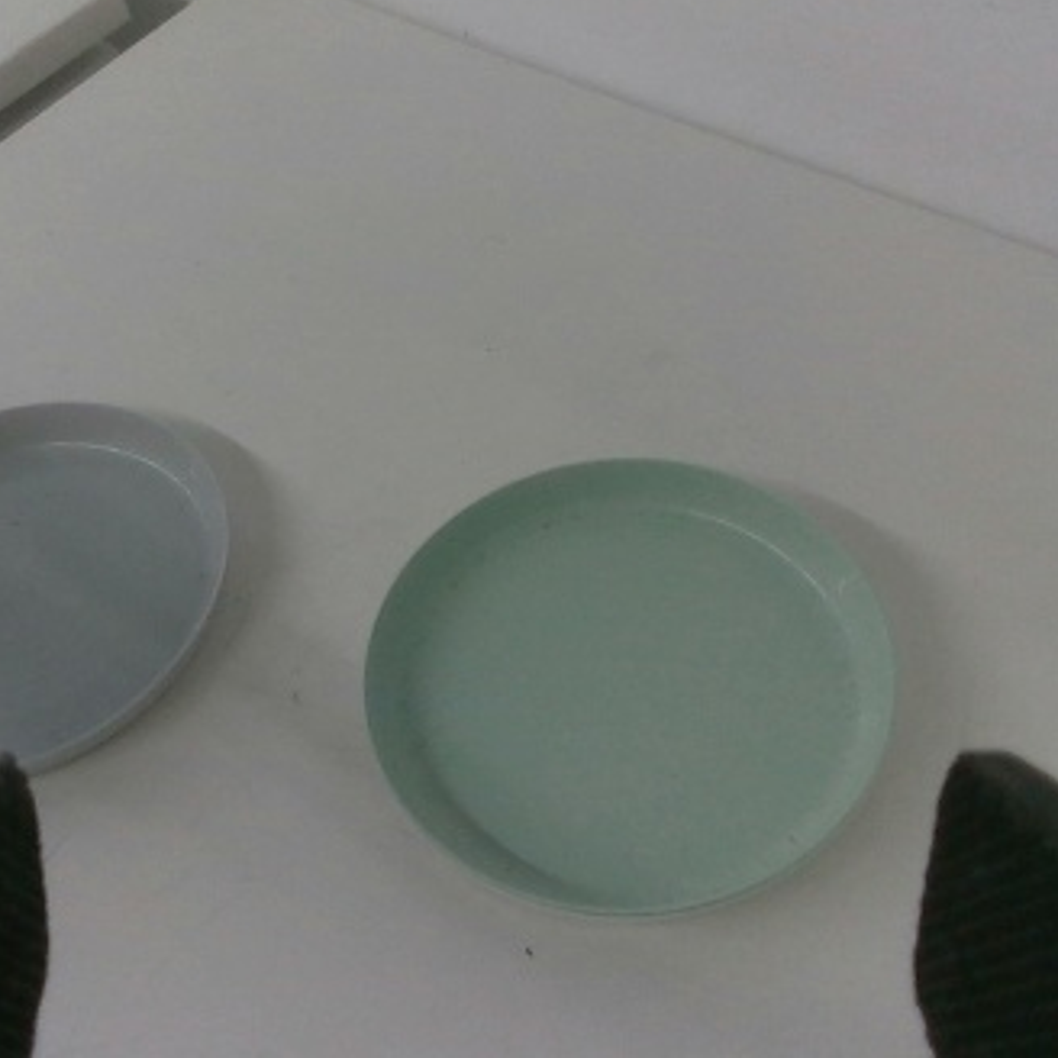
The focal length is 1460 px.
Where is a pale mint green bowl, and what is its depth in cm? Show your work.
Position in the image: (633, 659)
Endpoints: (366, 688), (895, 688)
Span in the image = 895 - 366 = 529 px
Real span: about 18.5 cm
Distance = focal length * real span / span in the image = 1460 * 18.5 / 529 = 51.1 cm
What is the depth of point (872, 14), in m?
0.605
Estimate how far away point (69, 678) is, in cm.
57.0
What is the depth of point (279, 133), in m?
0.764
